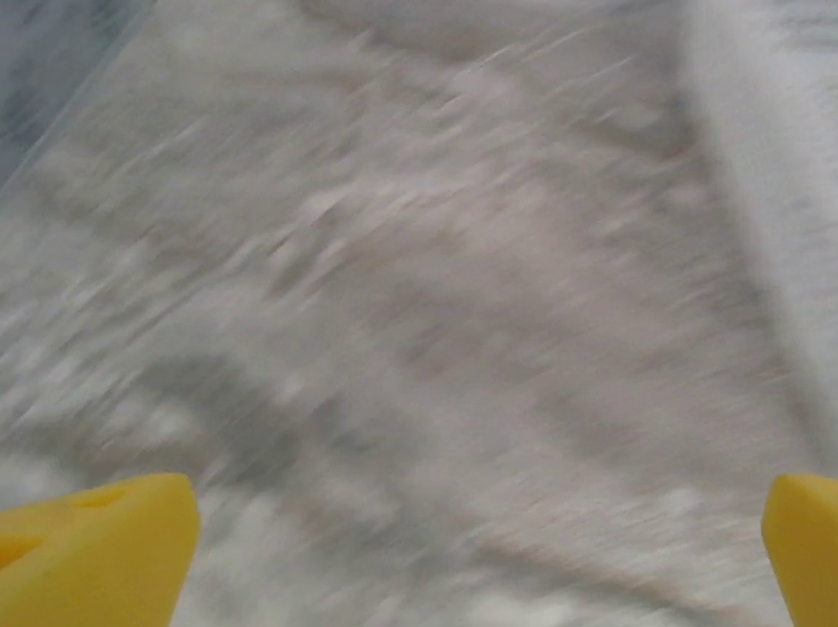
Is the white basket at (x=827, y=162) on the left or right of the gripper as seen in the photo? right
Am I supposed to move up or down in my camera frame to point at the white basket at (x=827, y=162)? up
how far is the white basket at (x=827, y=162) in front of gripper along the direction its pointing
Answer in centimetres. 13.8
